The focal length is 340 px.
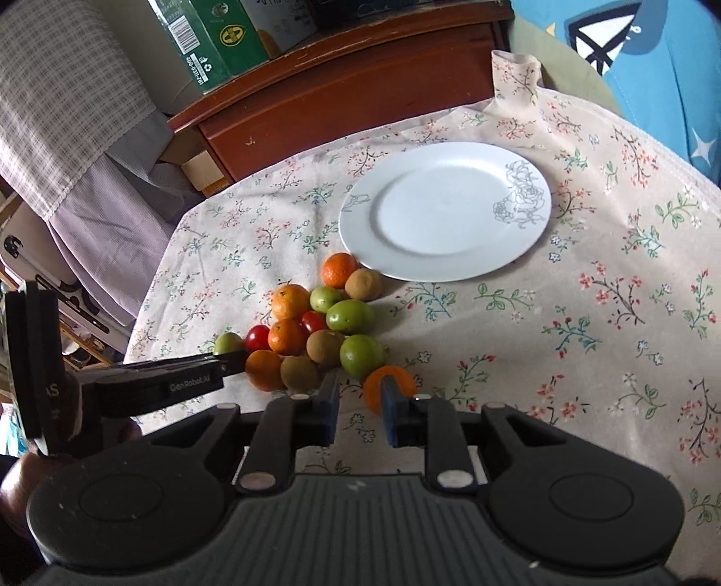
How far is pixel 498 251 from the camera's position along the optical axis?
0.240 meters

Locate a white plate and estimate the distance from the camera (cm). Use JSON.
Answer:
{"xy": [442, 211], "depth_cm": 29.9}

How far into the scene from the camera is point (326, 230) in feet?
1.147

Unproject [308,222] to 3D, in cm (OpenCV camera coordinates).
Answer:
(-5.1, -8.9, 36.3)

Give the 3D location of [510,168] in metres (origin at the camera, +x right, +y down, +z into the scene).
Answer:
(0.156, -0.134, 0.292)

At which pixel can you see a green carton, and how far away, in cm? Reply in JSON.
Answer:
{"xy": [216, 35], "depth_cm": 29.0}

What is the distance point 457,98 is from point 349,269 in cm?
31.0

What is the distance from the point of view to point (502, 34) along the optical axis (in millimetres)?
301

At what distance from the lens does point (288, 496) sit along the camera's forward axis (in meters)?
0.052

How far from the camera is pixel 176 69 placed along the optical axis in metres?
0.607

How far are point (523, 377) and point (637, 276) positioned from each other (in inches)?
5.01

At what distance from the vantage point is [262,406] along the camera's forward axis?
244 millimetres

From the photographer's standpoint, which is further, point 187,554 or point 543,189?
point 543,189

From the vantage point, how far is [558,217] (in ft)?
0.812

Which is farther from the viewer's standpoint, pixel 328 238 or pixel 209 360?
pixel 328 238

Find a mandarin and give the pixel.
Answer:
(400, 381)

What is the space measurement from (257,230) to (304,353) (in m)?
0.215

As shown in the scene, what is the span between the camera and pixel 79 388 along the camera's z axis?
4.74 inches

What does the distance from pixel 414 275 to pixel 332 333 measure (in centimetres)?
7.8

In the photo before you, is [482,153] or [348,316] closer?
[348,316]
